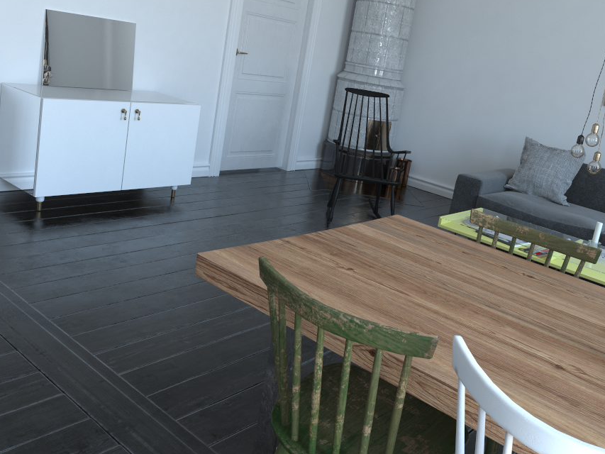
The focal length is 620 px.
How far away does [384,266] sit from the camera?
73.6 inches

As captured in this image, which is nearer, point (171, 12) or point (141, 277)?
point (141, 277)

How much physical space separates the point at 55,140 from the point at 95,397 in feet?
6.91

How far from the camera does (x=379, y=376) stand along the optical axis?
4.16 ft

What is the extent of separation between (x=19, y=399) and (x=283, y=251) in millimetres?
1079

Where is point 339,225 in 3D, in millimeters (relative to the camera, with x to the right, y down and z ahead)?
(284, -16, 4808)

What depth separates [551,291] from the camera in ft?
6.18

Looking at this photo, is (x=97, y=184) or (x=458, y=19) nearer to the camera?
(x=97, y=184)

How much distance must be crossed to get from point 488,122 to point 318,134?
1.77m

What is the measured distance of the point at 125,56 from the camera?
4602 mm

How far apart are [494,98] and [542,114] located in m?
0.50

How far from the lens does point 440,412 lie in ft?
5.48

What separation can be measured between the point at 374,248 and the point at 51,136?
8.52 ft

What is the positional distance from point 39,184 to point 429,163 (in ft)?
13.1

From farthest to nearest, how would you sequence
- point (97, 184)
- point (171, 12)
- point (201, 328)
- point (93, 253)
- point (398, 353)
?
1. point (171, 12)
2. point (97, 184)
3. point (93, 253)
4. point (201, 328)
5. point (398, 353)

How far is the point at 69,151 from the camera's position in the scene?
12.9ft

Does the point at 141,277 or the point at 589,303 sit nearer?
the point at 589,303

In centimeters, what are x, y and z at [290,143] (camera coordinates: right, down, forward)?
(-12, -85, 633)

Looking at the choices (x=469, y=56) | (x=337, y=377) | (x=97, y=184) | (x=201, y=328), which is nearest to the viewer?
(x=337, y=377)

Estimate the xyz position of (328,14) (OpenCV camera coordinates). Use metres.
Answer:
(0.26, -2.15, 6.15)

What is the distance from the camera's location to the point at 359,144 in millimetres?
6319

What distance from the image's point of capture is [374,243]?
2.07 metres

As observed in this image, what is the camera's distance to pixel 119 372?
95.8 inches
